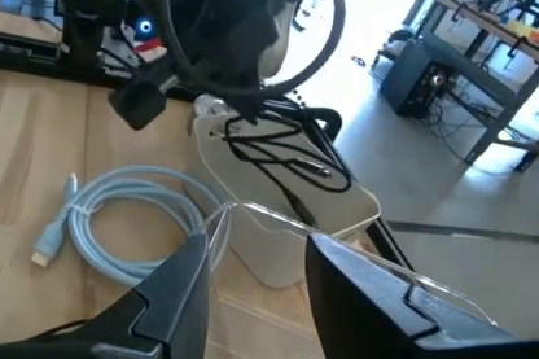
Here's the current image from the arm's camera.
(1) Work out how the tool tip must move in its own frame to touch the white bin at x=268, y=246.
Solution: right by 2.7 centimeters; down by 13.4 centimeters; forward by 24.9 centimeters
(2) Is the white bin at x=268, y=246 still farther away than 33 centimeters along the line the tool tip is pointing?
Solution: no
